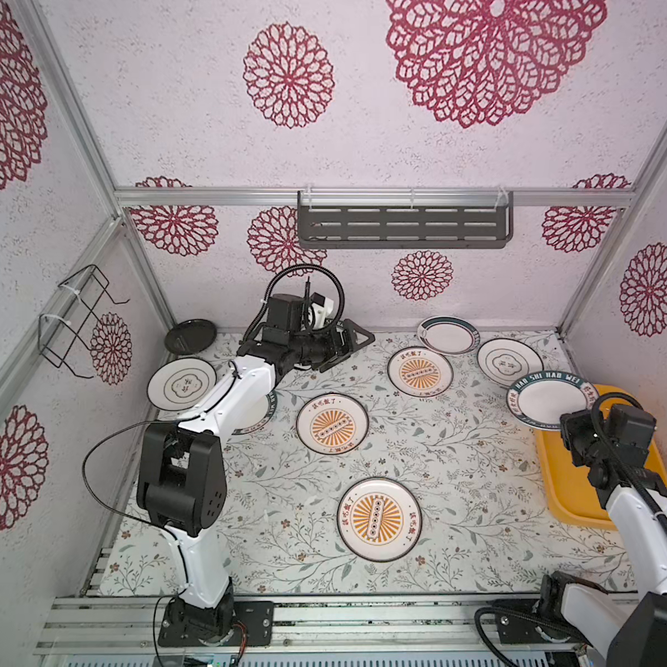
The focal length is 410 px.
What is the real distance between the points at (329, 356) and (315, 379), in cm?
35.1
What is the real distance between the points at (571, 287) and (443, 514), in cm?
75.2
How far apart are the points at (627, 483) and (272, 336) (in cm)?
58.0
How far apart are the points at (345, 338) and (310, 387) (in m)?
0.364
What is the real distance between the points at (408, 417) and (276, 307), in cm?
49.7
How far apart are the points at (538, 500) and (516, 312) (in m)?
0.588
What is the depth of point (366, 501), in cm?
90.3
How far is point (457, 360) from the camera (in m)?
1.171
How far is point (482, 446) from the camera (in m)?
1.000
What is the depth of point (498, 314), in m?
1.278
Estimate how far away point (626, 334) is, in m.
1.030
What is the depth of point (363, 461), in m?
0.973
